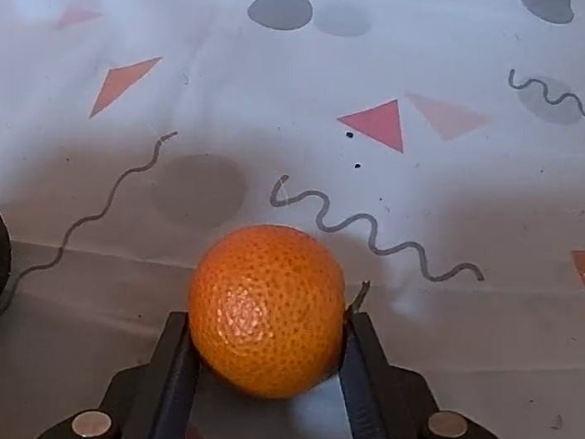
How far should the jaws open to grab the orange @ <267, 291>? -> 34 millimeters
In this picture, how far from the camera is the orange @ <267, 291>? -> 105 millimeters
